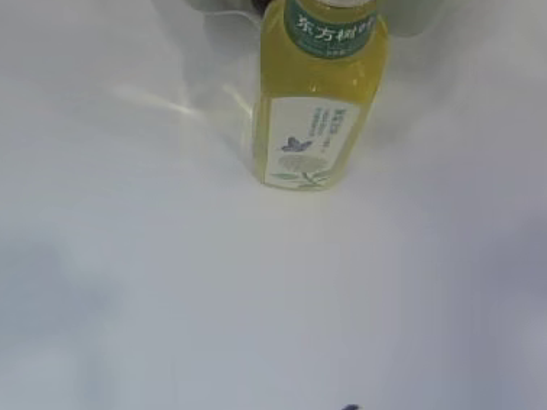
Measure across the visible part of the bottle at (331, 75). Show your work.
Actual size ≈ 5.7 cm
Opposite edges: (261, 69), (379, 80)
Apparent size = sqrt((379 - 261)^2 + (80 - 69)^2) = 119 px
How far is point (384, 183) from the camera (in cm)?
46.8
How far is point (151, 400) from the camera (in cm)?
43.3
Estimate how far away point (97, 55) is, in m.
0.48
